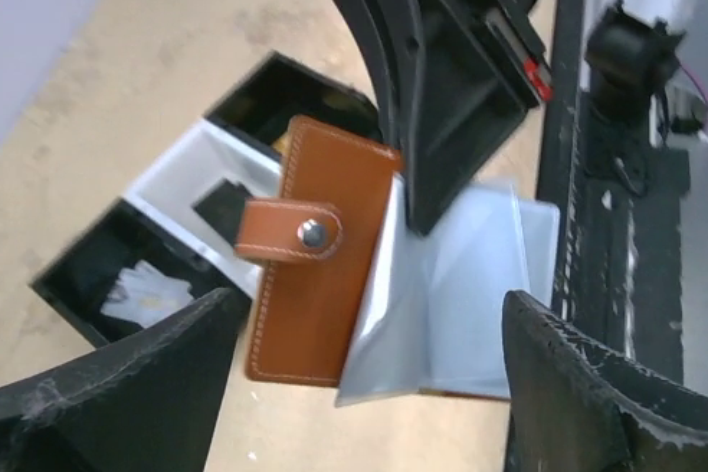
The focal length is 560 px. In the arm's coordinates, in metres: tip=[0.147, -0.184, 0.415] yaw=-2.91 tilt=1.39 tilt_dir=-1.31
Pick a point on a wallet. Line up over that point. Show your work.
Wallet: pixel (312, 236)
Going straight down, the gripper lands at: (410, 398)
Gap right in the picture ≈ -0.027 m
Gap up in the picture ≈ 0.041 m
Picture right, in the arm's axes = (cos(yaw), sin(yaw)) = (cos(-2.91), sin(-2.91)) = (-0.973, -0.230)
Picture up, in the arm's axes = (-sin(yaw), cos(yaw)) = (0.230, -0.973)
Move = gap right · picture right + gap up · picture up = -0.027 · (-0.973, -0.230) + 0.041 · (0.230, -0.973) = (0.036, -0.034) m
Target = tip + move = (0.147, -0.184) + (0.036, -0.034) = (0.183, -0.218) m
Distance to move = √(0.036² + (-0.034)²) = 0.050 m
Lined up before moving (within 0.02 m)? 0.050 ≥ 0.02, so no
